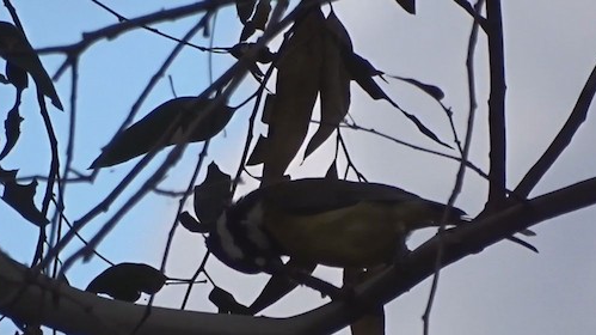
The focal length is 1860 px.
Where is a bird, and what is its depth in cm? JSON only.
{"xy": [321, 224], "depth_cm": 88.1}
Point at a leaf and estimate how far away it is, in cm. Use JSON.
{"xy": [294, 93], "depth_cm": 83.4}
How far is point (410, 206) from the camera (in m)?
0.871
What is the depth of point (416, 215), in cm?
87.1
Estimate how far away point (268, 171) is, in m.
0.811
